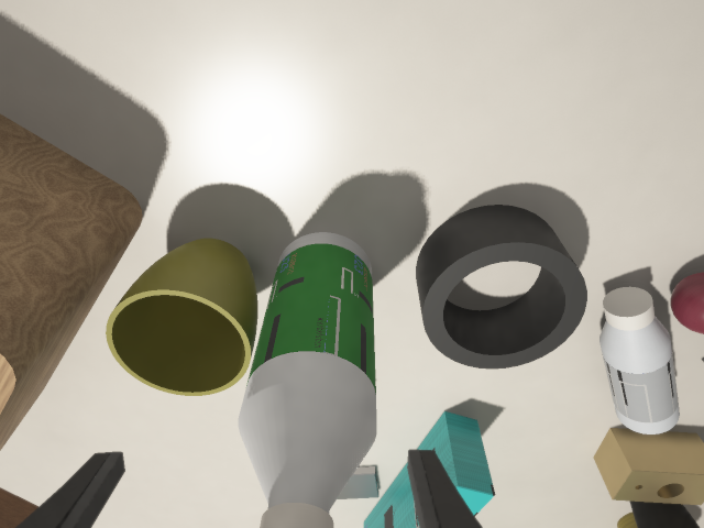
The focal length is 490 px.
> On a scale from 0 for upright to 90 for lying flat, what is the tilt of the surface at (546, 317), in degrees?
0
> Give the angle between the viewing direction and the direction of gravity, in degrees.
34
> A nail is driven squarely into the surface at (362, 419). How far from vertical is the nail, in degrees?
61
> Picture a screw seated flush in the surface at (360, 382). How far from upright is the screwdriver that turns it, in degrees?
90
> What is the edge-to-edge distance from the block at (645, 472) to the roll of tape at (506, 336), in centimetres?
17
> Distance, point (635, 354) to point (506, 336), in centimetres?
9
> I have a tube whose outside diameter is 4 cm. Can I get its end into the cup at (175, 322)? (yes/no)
Yes
